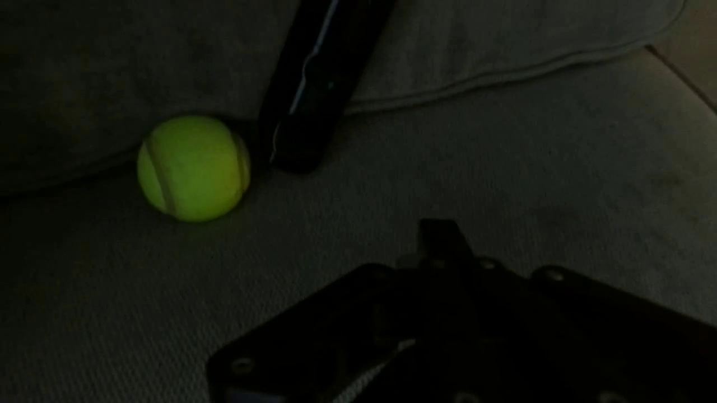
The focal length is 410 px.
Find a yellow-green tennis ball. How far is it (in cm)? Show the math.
Location: (193, 168)
Opposite edges: (193, 115), (193, 222)
Span in the image = 222 - 115 = 107 px
Real span ≈ 6.1 cm
Depth = focal length · real span / span in the image = 410 · 6.1 / 107 = 23.4 cm
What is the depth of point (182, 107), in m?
0.23
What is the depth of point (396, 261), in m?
0.22
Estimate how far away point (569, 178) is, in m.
0.27
